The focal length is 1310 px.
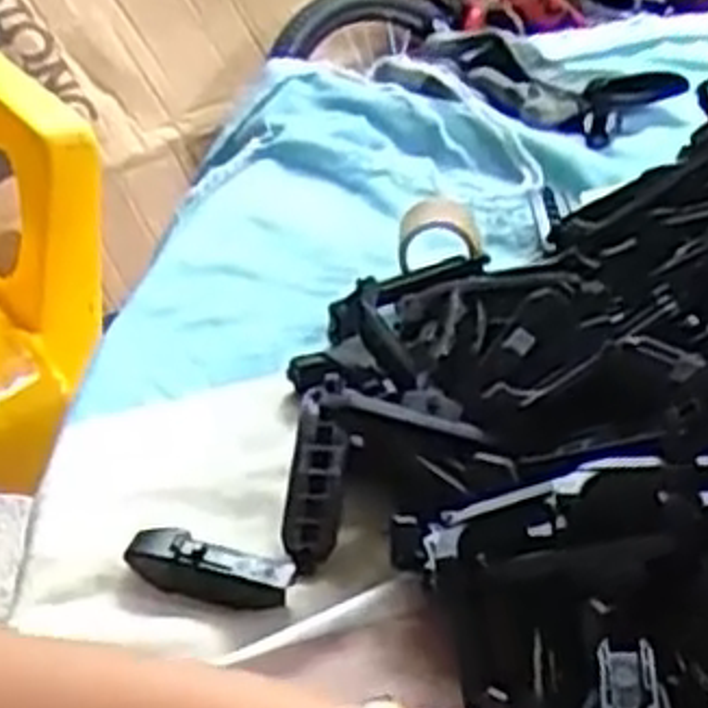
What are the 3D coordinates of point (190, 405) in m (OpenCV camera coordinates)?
(-0.061, 0.020, 0.493)

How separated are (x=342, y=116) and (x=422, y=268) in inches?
6.12

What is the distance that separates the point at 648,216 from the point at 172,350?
0.200 metres

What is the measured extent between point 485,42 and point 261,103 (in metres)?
0.152

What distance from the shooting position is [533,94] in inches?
27.90

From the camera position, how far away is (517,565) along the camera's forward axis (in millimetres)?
375

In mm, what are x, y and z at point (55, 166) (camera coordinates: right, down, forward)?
(-265, -165, 1199)

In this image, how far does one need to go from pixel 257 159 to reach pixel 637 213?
20.3 cm

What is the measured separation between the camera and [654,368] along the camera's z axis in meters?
0.405

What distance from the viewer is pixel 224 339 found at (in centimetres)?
53.1

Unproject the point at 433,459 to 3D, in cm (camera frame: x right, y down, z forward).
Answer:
(2.6, 3.4, 42.2)

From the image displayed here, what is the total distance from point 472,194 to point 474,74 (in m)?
0.125

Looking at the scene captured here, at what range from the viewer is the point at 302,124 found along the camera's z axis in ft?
2.222

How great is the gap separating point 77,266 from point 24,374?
11.4 cm

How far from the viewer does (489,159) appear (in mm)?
683

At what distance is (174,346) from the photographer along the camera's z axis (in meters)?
0.527

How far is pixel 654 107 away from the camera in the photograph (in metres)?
0.737

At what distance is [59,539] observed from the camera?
425 millimetres
